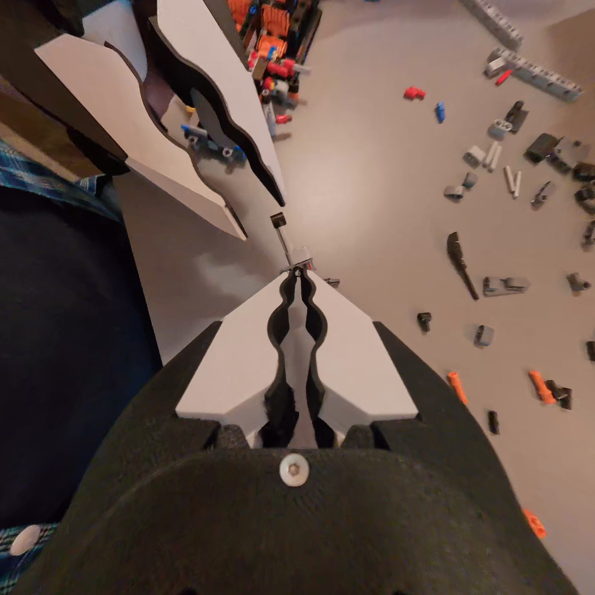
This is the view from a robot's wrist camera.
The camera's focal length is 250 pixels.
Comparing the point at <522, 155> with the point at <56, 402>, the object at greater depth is the point at <522, 155>.
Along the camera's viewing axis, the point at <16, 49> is 3.5 inches out.
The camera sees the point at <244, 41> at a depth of 8.1 inches.
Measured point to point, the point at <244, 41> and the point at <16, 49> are 7.0 inches apart.
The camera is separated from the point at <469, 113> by 9.1 inches.
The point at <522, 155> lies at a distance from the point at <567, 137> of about 1.8 inches.
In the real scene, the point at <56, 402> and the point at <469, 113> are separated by 15.5 inches, point to point.
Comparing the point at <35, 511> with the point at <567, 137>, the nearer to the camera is the point at <35, 511>.
